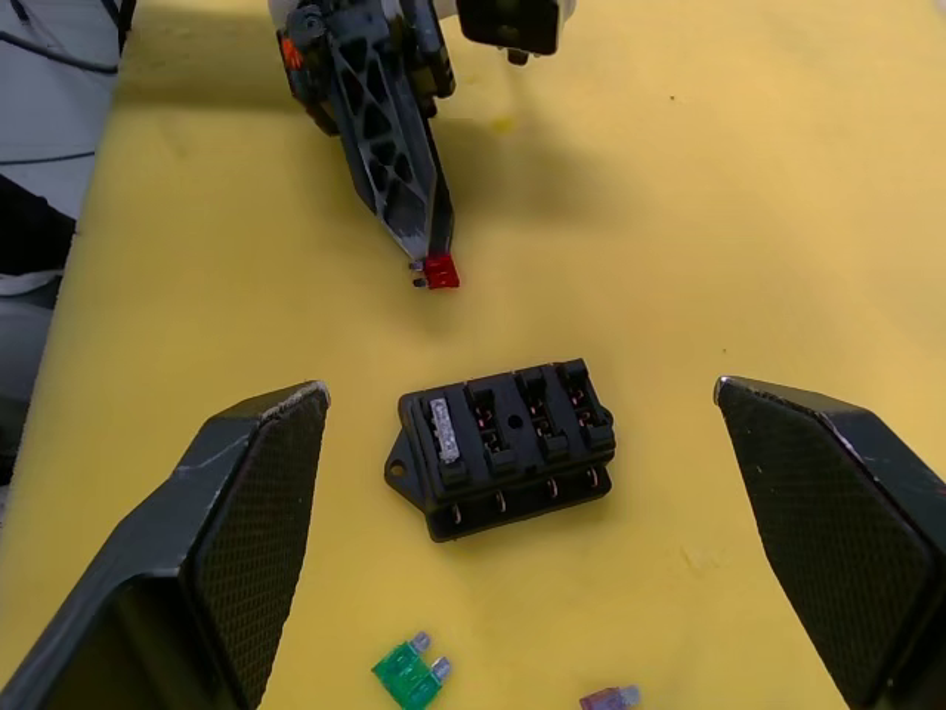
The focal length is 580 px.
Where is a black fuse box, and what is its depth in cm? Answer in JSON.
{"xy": [510, 447], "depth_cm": 17.9}
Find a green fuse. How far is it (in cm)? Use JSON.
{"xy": [411, 681], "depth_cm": 16.2}
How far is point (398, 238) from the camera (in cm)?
20.9
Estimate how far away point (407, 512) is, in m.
0.191
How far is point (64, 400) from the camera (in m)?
0.188
